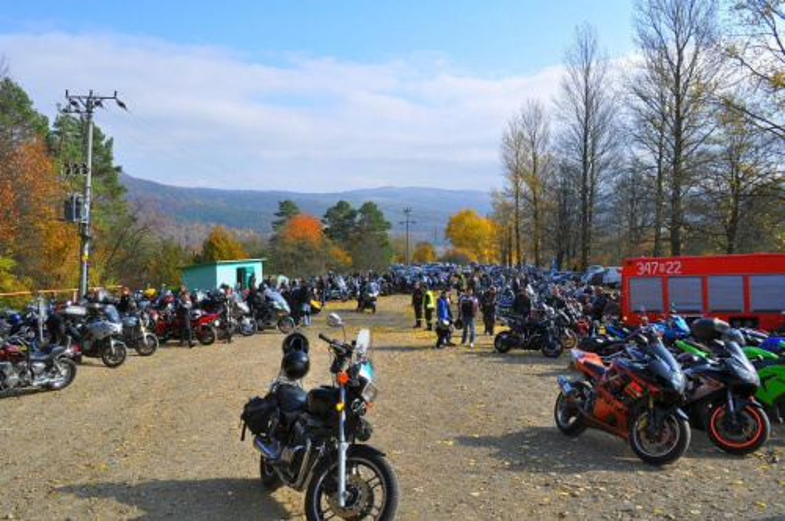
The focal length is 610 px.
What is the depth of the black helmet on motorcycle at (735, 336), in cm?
691.4
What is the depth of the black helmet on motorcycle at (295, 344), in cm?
505.9
